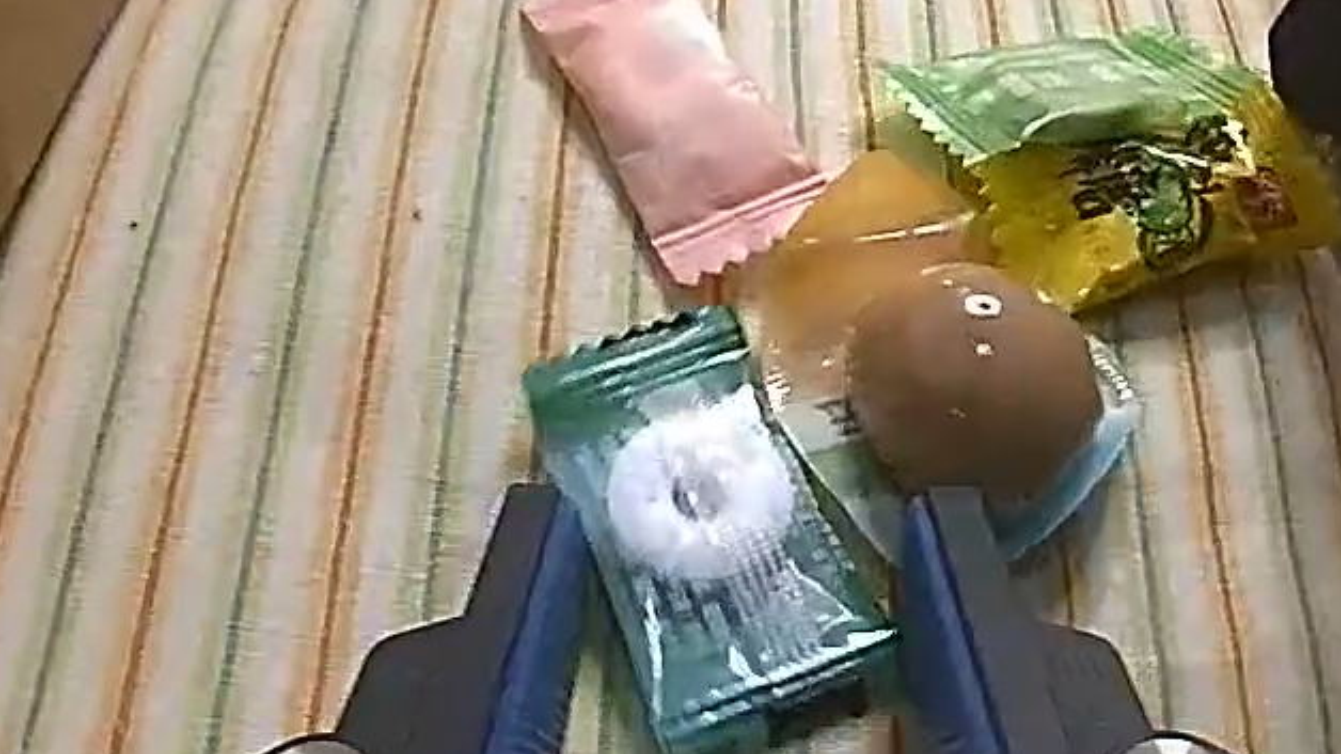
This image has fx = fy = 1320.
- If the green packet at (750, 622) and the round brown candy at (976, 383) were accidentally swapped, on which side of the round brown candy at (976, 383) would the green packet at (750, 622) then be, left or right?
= right
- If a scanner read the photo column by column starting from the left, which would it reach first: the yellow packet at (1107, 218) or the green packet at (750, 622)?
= the green packet
